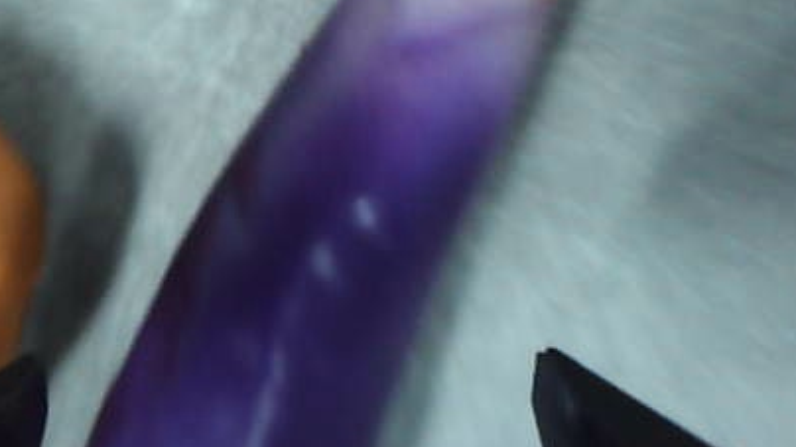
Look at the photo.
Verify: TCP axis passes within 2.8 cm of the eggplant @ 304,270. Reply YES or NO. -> YES
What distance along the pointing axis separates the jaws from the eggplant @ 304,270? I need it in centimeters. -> Approximately 0.9 cm.
